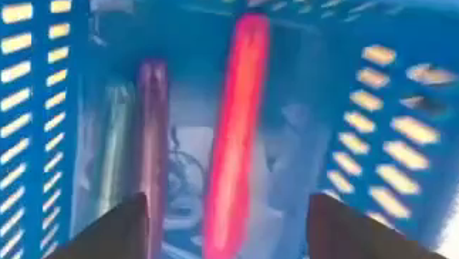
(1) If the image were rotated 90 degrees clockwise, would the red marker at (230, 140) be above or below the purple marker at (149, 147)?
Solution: Below.
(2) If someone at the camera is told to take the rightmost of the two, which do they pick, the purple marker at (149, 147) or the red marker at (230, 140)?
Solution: The red marker.
